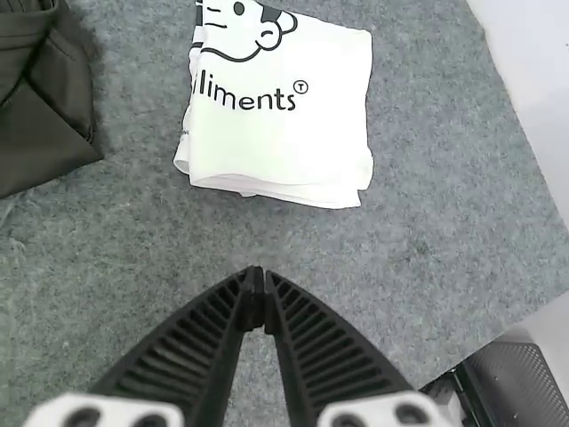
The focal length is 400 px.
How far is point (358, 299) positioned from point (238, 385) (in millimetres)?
115

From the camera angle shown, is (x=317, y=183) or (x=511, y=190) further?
(x=511, y=190)

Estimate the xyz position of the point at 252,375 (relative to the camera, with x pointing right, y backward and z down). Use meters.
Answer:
(-0.029, -0.283, 0.114)

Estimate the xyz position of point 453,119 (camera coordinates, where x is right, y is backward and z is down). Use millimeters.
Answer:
(164, -411, -96)

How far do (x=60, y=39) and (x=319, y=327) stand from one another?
272 mm

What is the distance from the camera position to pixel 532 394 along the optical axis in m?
0.768

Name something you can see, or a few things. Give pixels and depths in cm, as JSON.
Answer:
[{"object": "folded white printed shirt", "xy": [284, 124], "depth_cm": 30.4}, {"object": "olive shirt", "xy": [39, 98], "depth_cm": 25.3}]

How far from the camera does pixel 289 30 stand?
0.338 m

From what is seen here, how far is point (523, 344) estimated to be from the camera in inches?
30.49

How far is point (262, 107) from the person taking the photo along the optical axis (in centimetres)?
30.5

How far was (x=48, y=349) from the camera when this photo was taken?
0.241 meters

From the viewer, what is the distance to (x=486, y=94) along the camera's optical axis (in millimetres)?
438

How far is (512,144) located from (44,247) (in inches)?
17.53

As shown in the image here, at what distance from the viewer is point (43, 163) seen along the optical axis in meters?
0.245

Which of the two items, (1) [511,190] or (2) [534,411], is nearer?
(1) [511,190]

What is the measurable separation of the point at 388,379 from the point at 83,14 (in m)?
0.324

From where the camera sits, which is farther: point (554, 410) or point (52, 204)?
point (554, 410)

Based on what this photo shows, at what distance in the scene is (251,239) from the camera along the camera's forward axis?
303 millimetres
